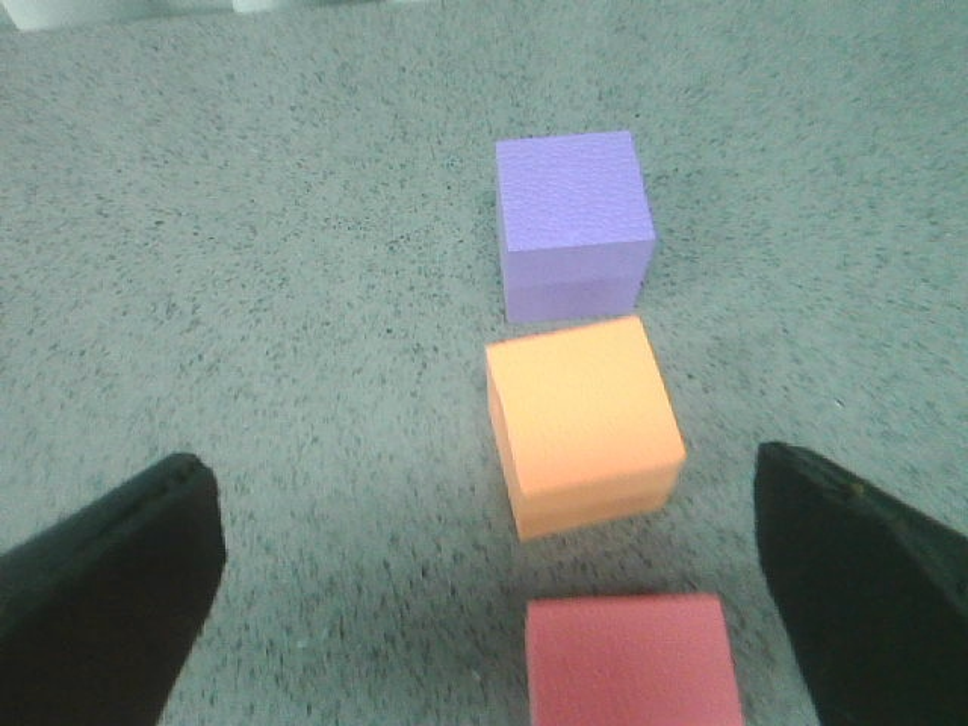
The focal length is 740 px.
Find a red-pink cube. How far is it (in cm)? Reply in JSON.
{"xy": [613, 661], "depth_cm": 22.0}
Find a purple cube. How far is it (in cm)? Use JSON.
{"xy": [577, 233], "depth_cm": 30.1}
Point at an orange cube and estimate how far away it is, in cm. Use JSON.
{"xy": [586, 431], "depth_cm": 25.7}
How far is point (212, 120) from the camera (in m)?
0.422
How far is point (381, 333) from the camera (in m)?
0.350
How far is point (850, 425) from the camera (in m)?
0.320
